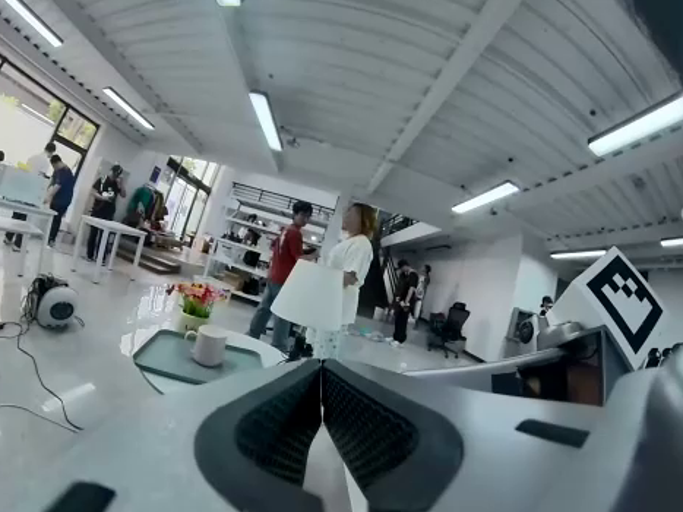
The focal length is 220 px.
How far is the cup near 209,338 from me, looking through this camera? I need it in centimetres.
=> 51.6 centimetres.
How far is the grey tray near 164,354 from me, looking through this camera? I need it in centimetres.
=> 48.7 centimetres.
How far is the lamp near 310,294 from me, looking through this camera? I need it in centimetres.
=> 59.0 centimetres.
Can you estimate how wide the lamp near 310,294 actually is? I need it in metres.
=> 0.167 metres.
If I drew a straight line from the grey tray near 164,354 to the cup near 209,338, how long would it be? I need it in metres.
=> 0.141 metres.
